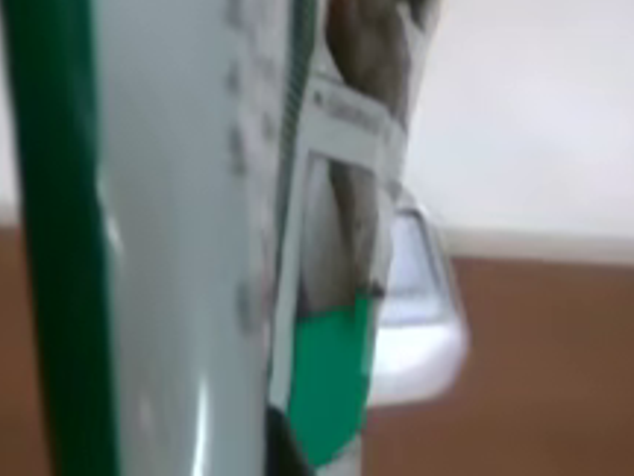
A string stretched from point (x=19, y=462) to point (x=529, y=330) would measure 417 millimeters.
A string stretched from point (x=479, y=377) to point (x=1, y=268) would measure 361 millimeters.
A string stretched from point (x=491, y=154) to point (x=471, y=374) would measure 165 millimeters.
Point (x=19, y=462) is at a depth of 569 millimeters.
